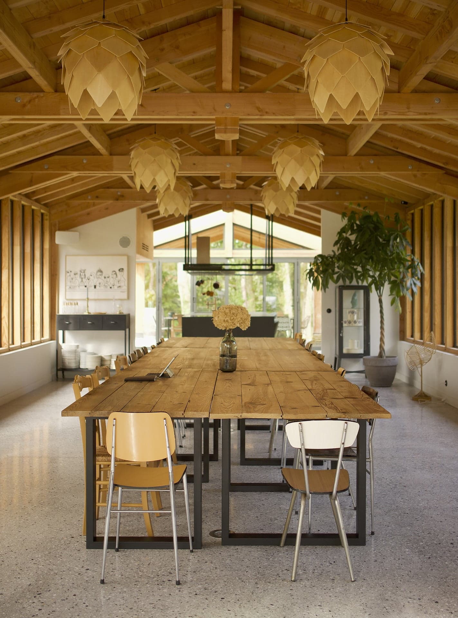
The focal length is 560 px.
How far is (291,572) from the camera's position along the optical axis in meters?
2.88

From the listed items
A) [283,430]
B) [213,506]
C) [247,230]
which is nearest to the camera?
[213,506]

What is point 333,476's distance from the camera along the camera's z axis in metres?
3.14

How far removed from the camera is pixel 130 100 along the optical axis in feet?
7.27

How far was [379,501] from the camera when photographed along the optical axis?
12.9 feet

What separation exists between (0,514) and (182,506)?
1.18m

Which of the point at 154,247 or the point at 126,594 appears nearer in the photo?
the point at 126,594

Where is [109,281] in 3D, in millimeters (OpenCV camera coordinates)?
(-2176, -506, 10211)

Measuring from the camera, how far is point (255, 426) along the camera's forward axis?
5914mm

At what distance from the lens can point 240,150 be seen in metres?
9.92

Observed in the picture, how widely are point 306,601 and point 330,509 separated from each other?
124 cm

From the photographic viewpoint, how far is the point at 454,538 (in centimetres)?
332

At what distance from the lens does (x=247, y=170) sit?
7.35 meters

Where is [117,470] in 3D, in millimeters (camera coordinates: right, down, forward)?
(-626, 905, 3156)

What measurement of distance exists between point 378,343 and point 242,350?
4966 millimetres

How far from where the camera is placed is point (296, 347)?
6.31 meters

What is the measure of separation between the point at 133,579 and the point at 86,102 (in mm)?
2261

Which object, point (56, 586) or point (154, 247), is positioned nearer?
point (56, 586)

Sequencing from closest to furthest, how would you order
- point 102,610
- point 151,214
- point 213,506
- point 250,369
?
point 102,610, point 213,506, point 250,369, point 151,214

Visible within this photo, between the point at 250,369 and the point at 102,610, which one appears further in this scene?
the point at 250,369

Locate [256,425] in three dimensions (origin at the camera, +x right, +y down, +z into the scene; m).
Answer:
(0.29, 1.25, 6.07)

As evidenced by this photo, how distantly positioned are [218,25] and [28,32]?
6.23ft

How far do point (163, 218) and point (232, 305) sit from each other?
8666mm
